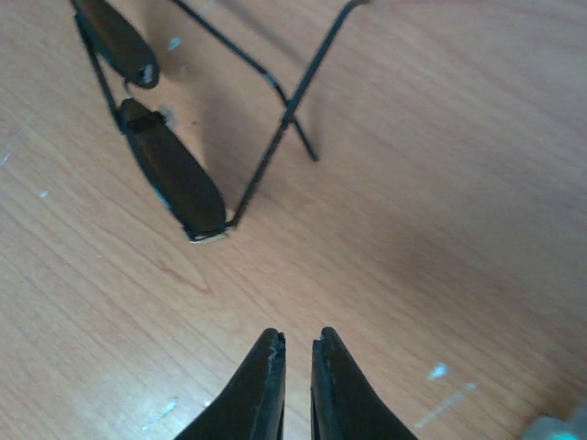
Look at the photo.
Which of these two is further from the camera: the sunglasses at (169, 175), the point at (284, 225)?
the point at (284, 225)

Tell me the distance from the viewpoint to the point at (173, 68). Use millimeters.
192 mm

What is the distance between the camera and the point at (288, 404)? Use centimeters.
15.4 cm

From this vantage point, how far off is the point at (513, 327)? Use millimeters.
145 mm

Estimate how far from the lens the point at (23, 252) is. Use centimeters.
18.9 cm

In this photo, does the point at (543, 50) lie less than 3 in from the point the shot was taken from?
no

